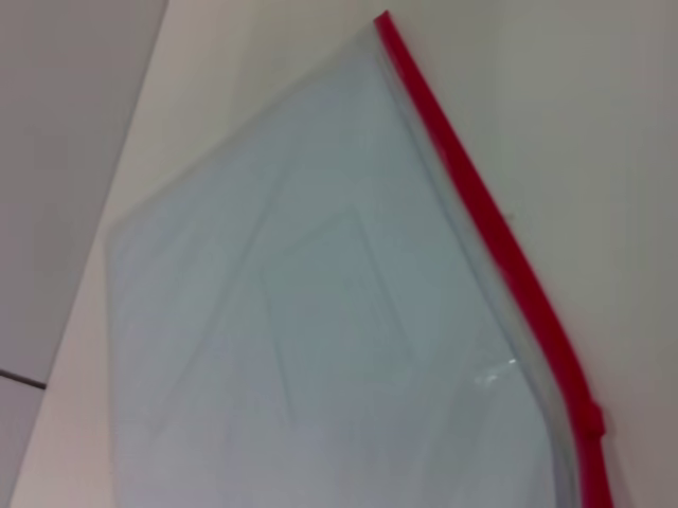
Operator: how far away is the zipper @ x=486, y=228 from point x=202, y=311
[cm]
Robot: 16.9
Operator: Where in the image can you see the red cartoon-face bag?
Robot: Red cartoon-face bag not visible.
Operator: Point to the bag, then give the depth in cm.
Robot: x=318, y=319, 29.6 centimetres
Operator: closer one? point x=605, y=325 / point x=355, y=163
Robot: point x=605, y=325
